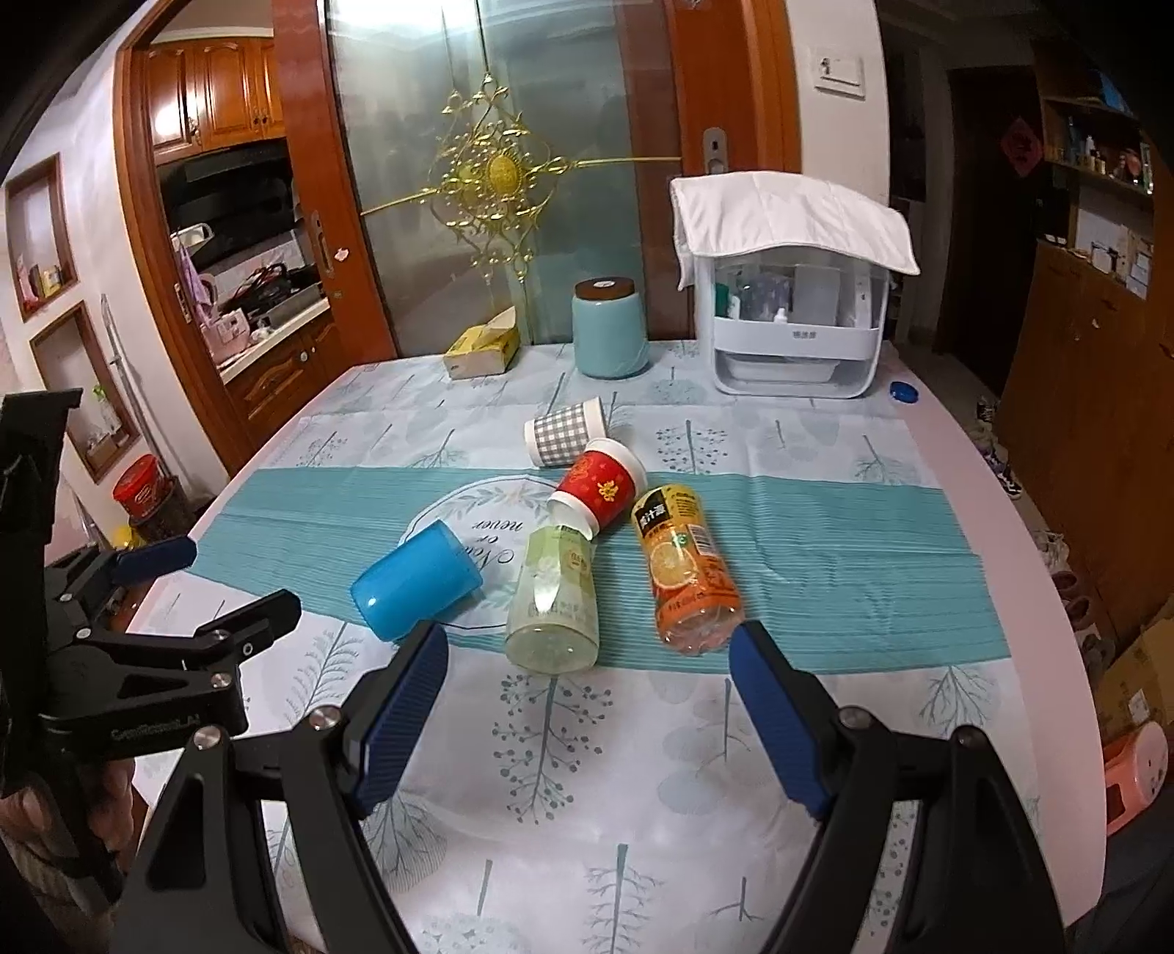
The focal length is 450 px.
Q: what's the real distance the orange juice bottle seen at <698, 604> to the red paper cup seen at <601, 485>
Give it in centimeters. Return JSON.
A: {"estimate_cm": 14.9}
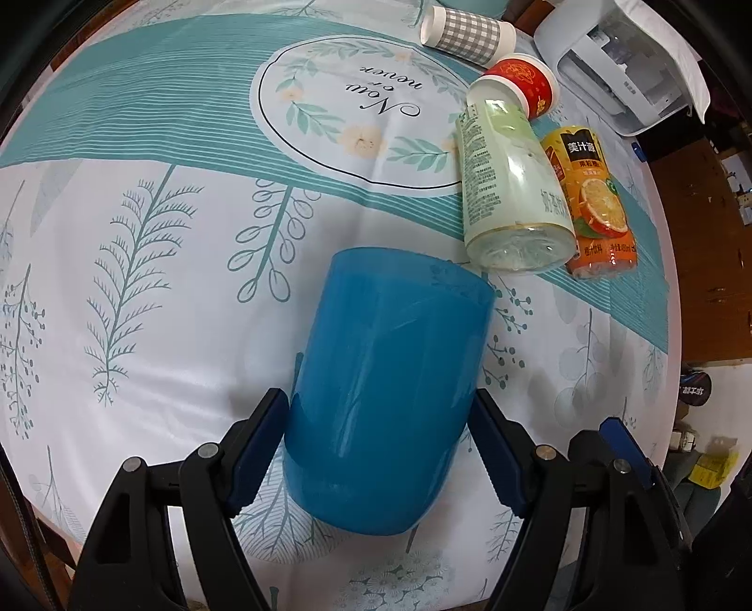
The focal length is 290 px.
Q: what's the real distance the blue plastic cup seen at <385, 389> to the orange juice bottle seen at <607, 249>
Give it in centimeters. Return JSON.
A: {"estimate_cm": 18.8}
